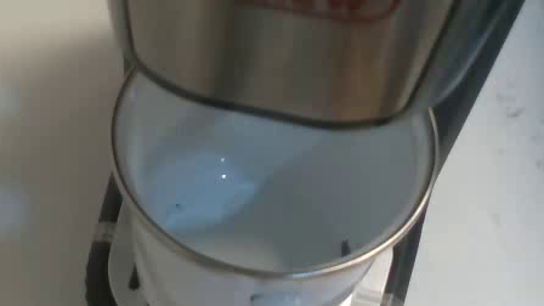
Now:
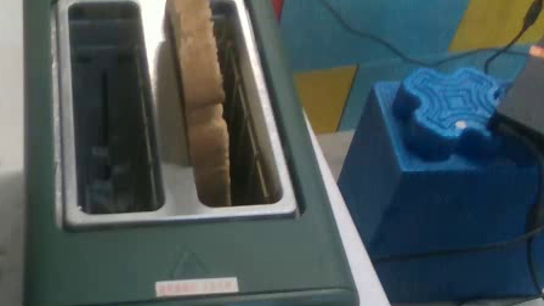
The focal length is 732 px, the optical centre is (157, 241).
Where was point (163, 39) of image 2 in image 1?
out of view
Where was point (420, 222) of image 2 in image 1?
out of view
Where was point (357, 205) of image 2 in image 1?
out of view
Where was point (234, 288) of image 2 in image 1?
out of view
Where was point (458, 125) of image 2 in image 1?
out of view
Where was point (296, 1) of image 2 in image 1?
out of view
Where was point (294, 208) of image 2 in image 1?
out of view
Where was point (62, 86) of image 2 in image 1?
out of view
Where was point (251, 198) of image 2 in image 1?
out of view
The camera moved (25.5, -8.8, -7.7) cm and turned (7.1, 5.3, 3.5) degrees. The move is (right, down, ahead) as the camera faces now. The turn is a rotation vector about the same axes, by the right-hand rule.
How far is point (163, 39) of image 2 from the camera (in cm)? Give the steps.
In image 1: out of view, so can't triangulate
Depth ~ 35.7 cm
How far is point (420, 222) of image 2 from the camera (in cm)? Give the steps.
In image 1: out of view, so can't triangulate
Depth ~ 96.4 cm
